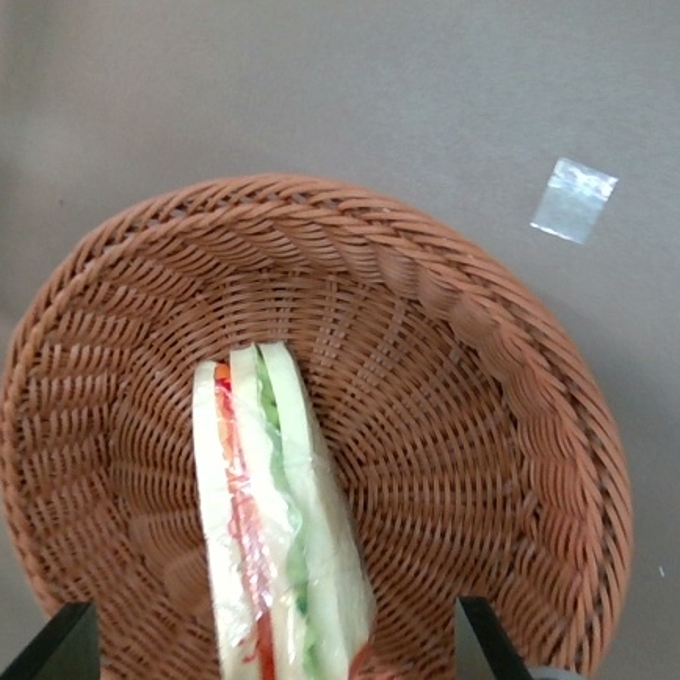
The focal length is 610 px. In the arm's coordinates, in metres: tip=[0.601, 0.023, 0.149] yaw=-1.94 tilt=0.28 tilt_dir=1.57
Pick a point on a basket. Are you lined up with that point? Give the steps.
Basket: pixel (486, 408)
Going straight down, the gripper lands at: (366, 420)
Offset right in the image ≈ 0.056 m
Offset up in the image ≈ 0.009 m
Image right, in the arm's axes = (cos(yaw), sin(yaw)) = (cos(-1.94), sin(-1.94)) = (-0.361, -0.933)
Image up, in the arm's axes = (-sin(yaw), cos(yaw)) = (0.933, -0.361)
Move = offset right · image right + offset up · image up = 0.056 · (-0.361, -0.933) + 0.009 · (0.933, -0.361) = (-0.012, -0.055) m
Goal = tip + move = (0.601, 0.023) + (-0.012, -0.055) = (0.589, -0.032) m
Distance to move = √((-0.012)² + (-0.055)²) = 0.056 m
Lined up (within 0.02 m)? 0.056 ≥ 0.02, so no
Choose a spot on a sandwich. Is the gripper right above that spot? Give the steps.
Sandwich: pixel (276, 550)
Going straight down, the gripper lands at: (366, 420)
Offset right in the image ≈ -0.018 m
Offset up in the image ≈ -0.024 m
Image right, in the arm's axes = (cos(yaw), sin(yaw)) = (cos(-1.94), sin(-1.94)) = (-0.361, -0.933)
Image up, in the arm's axes = (-sin(yaw), cos(yaw)) = (0.933, -0.361)
Move = offset right · image right + offset up · image up = -0.018 · (-0.361, -0.933) + (-0.024) · (0.933, -0.361) = (-0.016, 0.025) m
Goal = tip + move = (0.601, 0.023) + (-0.016, 0.025) = (0.585, 0.048) m
Distance to move = √((-0.016)² + 0.025²) = 0.030 m
Lined up (within 0.02 m)? 0.030 ≥ 0.02, so no
